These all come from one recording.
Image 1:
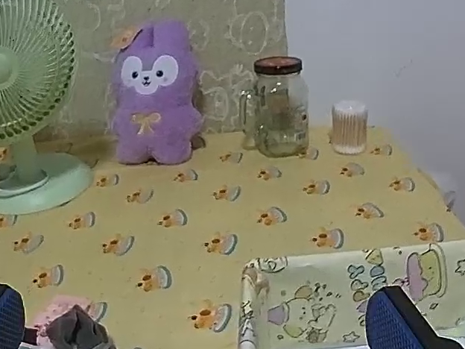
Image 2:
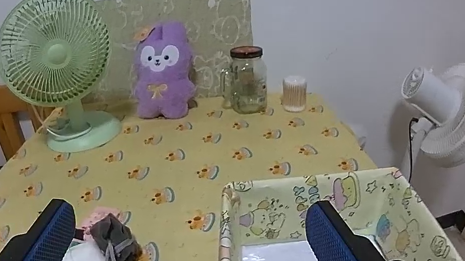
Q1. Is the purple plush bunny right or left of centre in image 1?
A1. Left

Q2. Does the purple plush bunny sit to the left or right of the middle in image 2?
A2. Left

